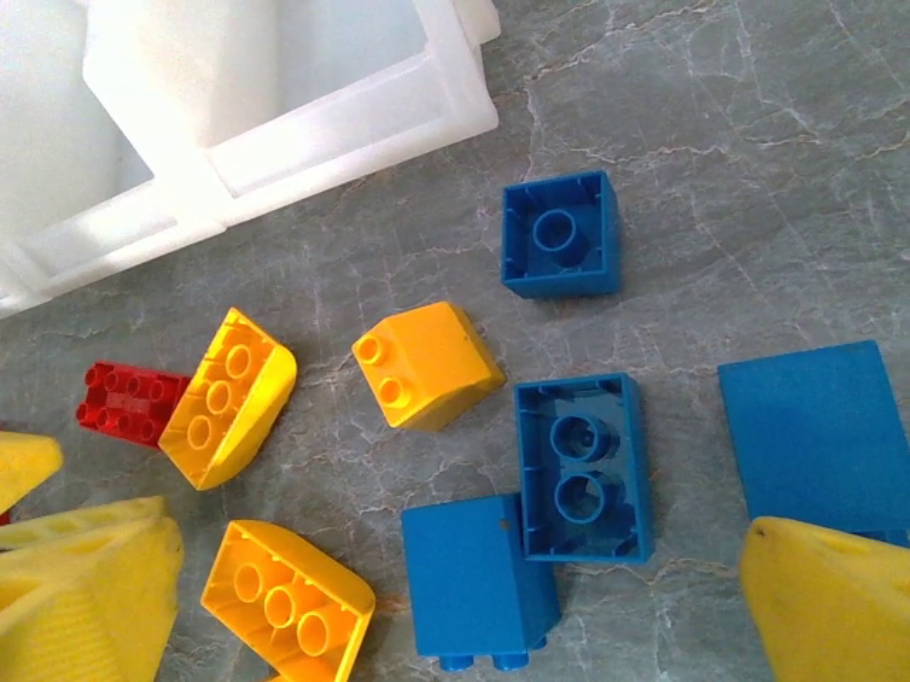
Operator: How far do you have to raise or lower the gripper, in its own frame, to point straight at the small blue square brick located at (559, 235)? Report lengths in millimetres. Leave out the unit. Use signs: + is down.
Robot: -26
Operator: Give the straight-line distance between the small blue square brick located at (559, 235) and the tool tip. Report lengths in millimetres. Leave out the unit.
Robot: 106
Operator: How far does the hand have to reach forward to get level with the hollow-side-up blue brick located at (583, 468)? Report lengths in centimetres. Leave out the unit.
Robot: 5.7
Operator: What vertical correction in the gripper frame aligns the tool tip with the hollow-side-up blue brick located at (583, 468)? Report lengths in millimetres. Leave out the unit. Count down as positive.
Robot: 31
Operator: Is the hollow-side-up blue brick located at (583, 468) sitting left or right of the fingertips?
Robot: right
